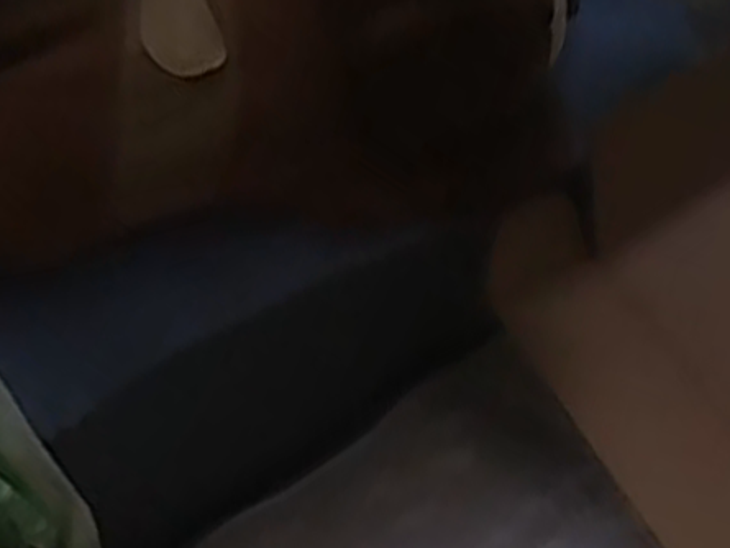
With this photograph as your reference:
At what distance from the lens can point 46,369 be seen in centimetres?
73.3

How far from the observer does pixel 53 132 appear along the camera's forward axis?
0.647 metres

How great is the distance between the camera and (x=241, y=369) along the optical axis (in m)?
0.739

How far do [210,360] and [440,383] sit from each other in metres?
0.146

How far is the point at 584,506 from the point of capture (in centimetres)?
69.9

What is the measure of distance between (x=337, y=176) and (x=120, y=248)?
0.442 feet

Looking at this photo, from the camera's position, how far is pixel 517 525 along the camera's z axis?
70.1 centimetres

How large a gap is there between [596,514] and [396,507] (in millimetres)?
125

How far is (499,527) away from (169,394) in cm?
22.6

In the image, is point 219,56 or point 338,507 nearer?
point 219,56

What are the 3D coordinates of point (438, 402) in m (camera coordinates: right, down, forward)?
(0.048, 0.083, 0.736)

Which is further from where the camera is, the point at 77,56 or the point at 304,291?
the point at 304,291

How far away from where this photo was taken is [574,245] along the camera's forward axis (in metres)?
0.736

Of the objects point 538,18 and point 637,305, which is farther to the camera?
point 637,305

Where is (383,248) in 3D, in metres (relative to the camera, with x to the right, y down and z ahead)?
(0.011, -0.015, 0.707)

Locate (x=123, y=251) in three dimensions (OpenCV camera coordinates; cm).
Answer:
(-14.2, -1.3, 69.8)

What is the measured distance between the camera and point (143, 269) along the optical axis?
70.1 centimetres

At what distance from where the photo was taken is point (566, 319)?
0.743 m

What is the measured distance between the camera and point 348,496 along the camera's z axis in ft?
2.396

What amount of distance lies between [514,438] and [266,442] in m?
0.164
